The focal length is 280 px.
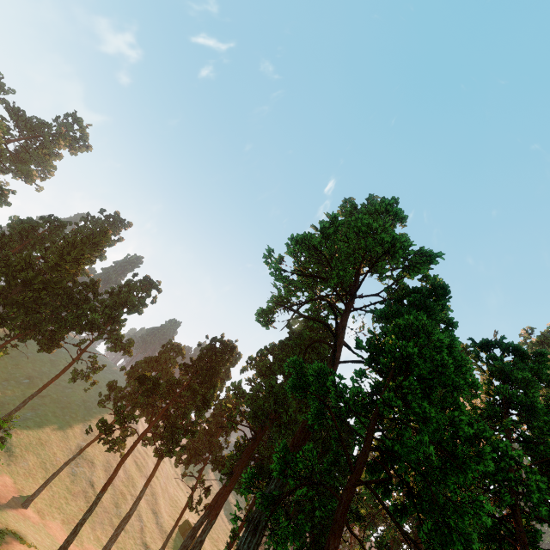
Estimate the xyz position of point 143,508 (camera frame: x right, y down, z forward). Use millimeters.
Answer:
(-23069, 41070, 48406)

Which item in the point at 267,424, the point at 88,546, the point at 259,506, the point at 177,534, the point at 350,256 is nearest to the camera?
the point at 259,506

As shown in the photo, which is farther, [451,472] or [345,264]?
[345,264]

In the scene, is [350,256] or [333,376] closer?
[333,376]

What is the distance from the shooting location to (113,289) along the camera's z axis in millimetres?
47031

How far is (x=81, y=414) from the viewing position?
2387 inches

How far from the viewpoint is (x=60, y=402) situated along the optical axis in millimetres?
59688

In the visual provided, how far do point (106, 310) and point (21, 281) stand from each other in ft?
42.3

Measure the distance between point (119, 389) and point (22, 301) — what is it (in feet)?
63.3

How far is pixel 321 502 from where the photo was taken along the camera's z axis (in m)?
14.3

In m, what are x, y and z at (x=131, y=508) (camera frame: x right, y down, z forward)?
(-16.99, 27.71, 32.66)

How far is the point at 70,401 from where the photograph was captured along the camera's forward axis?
61906 mm

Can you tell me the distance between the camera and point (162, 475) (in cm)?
6334

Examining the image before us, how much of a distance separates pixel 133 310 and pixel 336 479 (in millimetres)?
37704

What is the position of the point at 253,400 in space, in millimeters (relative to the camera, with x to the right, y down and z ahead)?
(-2702, 15417, 33906)

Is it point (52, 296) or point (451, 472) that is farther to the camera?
point (52, 296)

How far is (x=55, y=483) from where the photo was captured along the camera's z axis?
38469 mm

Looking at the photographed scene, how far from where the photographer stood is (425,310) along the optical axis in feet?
69.3

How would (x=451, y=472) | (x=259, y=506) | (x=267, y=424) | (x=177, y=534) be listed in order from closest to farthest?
(x=451, y=472) → (x=259, y=506) → (x=267, y=424) → (x=177, y=534)

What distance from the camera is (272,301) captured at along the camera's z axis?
3034cm

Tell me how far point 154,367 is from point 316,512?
112ft

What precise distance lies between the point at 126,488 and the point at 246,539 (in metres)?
46.6

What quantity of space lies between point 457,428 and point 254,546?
13.4 meters
